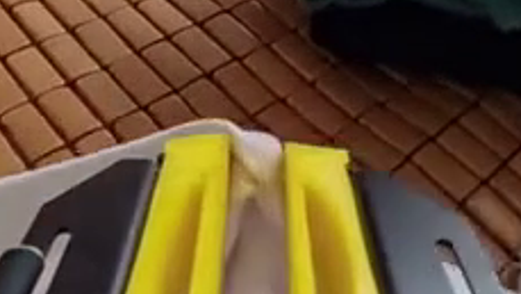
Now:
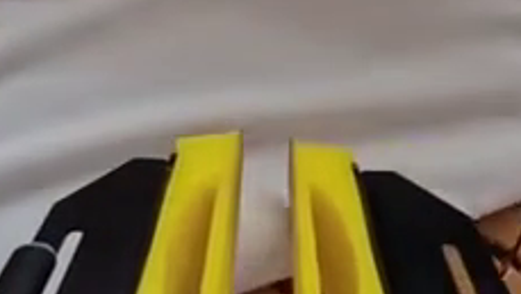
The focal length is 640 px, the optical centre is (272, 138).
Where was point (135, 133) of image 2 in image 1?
out of view
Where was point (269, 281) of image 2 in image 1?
out of view
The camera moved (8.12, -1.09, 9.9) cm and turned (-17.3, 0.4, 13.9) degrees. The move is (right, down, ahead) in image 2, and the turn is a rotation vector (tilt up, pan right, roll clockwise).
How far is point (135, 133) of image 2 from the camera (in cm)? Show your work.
Match in image 1: out of view, so can't triangulate
Depth by eye ≈ 21.4 cm
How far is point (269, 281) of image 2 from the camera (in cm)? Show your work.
Match in image 1: out of view, so can't triangulate
Depth by eye ≈ 20.2 cm
